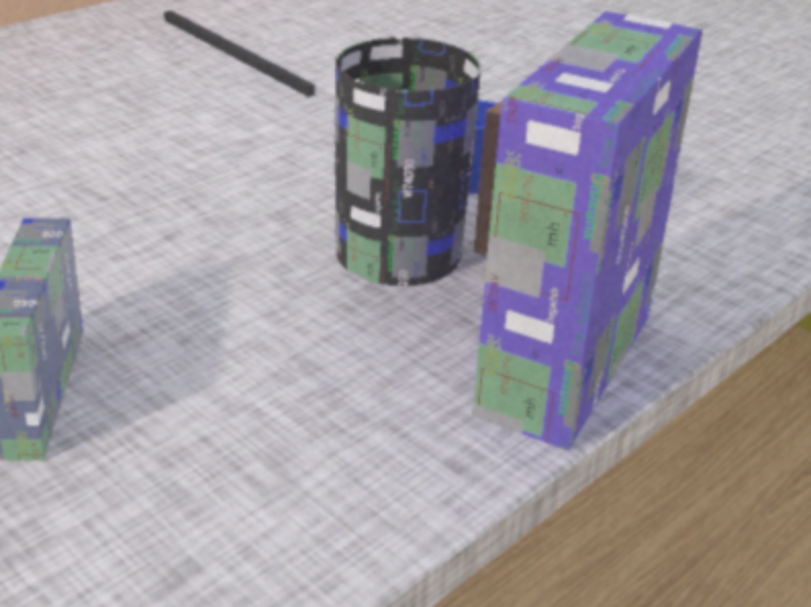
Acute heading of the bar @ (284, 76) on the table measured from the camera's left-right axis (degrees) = 48
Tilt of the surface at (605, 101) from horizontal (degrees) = 0
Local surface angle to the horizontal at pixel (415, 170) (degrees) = 89
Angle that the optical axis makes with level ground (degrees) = 34
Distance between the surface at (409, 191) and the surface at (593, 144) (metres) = 0.210
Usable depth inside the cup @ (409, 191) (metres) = 0.139
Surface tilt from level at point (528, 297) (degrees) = 90
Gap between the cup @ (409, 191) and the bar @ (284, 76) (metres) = 0.241
